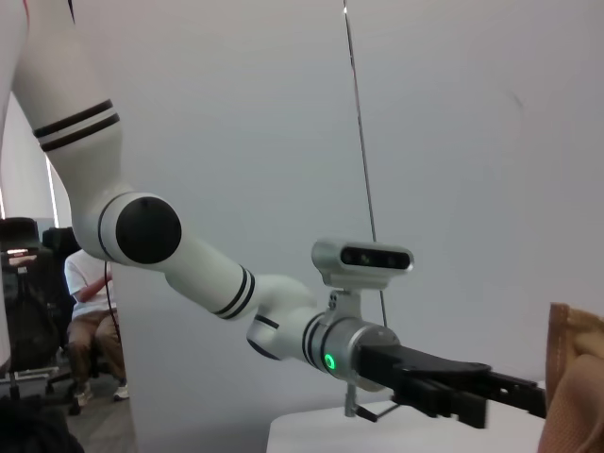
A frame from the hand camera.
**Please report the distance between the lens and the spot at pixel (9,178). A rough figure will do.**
The depth is 334 centimetres.

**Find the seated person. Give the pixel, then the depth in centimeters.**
(90,312), 273 centimetres

